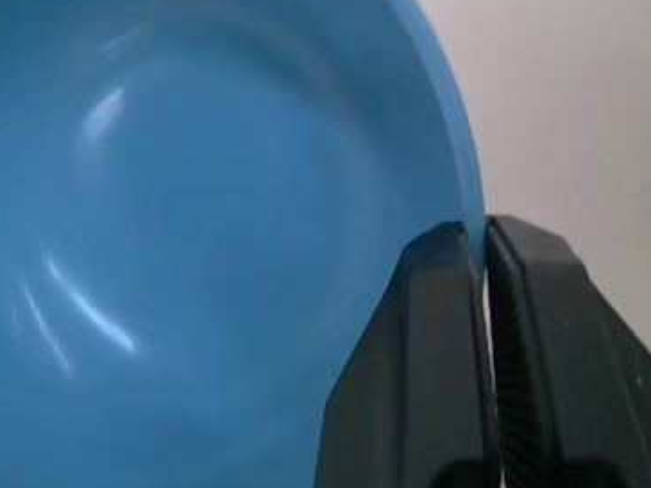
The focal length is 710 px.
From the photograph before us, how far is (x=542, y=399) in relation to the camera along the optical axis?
2.53 inches

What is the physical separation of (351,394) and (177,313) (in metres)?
0.09

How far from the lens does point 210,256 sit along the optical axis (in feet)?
0.51

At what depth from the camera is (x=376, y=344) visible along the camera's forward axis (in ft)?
0.24

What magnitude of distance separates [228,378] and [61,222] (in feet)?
0.16

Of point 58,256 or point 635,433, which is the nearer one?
point 635,433

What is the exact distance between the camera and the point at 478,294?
0.08 metres

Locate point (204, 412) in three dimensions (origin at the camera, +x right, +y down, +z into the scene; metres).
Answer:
(-0.025, 0.035, 0.155)

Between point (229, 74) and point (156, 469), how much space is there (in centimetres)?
8.2

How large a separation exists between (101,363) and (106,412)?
0.033ft

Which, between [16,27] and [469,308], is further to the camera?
[16,27]

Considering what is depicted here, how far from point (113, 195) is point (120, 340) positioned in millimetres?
31

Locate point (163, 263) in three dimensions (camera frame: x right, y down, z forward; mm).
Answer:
(-34, 4, 157)

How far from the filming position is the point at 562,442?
0.199ft

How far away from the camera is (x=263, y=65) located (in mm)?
138

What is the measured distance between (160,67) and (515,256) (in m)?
0.10

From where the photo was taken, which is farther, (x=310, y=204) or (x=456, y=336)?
(x=310, y=204)

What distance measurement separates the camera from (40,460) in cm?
15.5

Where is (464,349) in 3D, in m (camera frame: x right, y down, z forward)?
(0.014, 0.010, 0.069)

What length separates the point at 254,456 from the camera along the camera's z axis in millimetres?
149

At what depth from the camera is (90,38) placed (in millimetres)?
145
